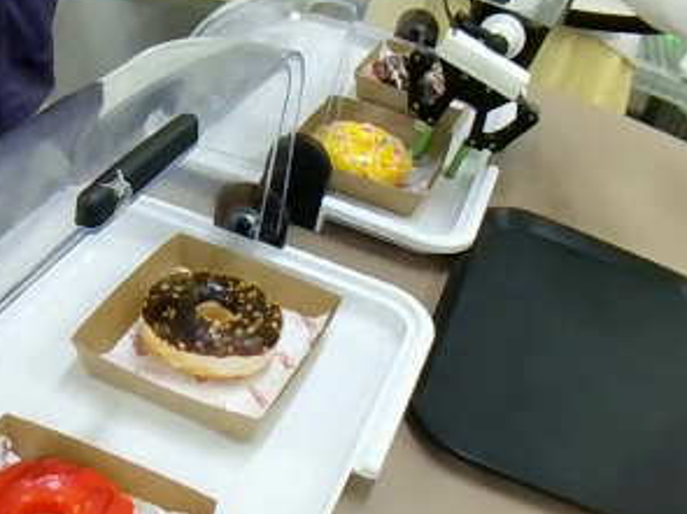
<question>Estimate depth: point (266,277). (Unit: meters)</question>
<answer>~0.597 m</answer>
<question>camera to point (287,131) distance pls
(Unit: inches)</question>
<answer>~23.6 in</answer>
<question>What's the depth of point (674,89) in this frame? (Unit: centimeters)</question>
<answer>~208.4 cm</answer>
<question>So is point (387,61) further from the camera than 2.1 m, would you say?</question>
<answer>no</answer>
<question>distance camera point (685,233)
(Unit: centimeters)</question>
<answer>~88.3 cm</answer>
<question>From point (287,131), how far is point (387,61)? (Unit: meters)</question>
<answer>~0.373 m</answer>
